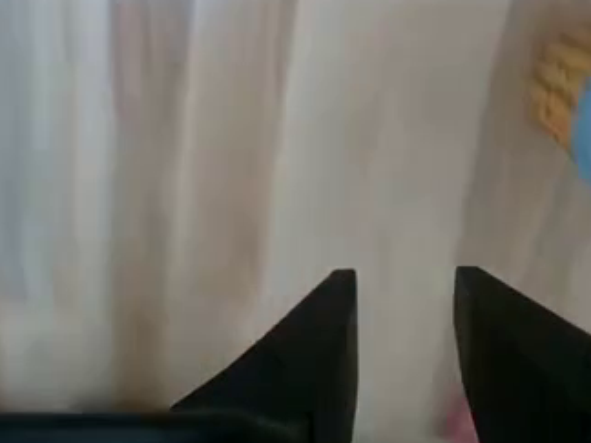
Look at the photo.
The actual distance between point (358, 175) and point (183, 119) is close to 0.083m.
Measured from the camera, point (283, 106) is 0.262m away.
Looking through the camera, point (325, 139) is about 0.267m away.
